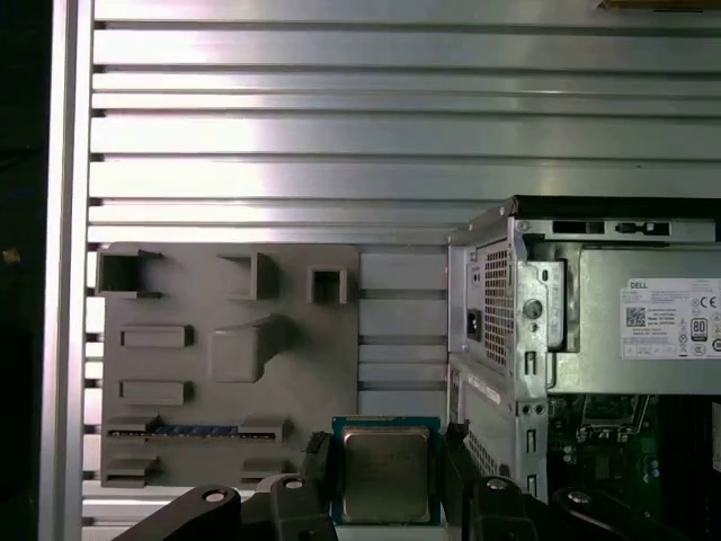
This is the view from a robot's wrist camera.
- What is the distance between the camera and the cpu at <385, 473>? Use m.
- 0.149m
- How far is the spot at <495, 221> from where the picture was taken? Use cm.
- 25.0cm
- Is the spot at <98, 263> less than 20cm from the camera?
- No
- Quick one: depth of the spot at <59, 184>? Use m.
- 0.390m
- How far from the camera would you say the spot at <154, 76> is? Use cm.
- 39.6cm
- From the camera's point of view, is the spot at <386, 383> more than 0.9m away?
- No
